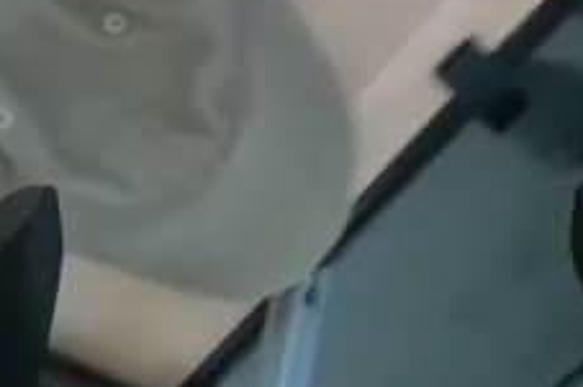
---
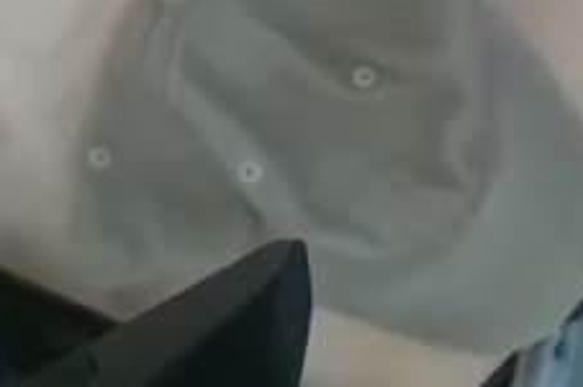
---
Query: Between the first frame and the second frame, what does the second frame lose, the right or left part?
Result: right
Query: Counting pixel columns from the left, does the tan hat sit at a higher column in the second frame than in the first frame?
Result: yes
